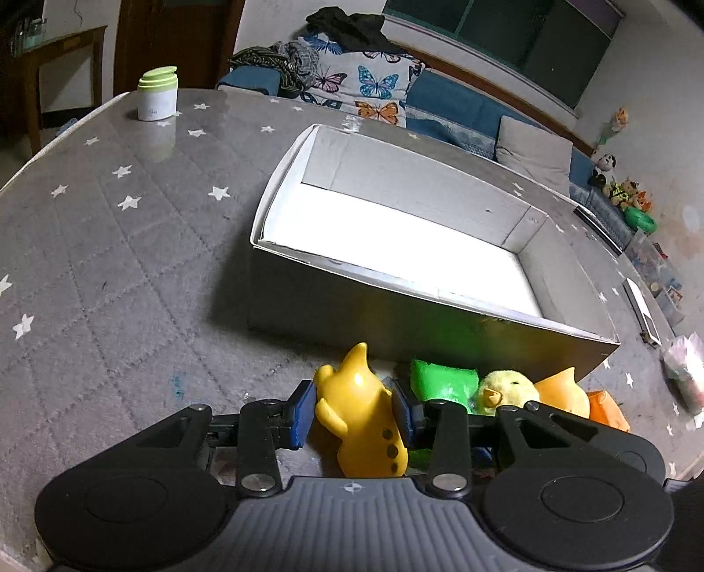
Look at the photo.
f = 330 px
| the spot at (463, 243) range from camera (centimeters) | 34 |
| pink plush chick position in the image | Not in the image. |
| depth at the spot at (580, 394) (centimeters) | 18 |
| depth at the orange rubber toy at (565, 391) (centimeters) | 18 |
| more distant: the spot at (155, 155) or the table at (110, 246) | spot at (155, 155) |
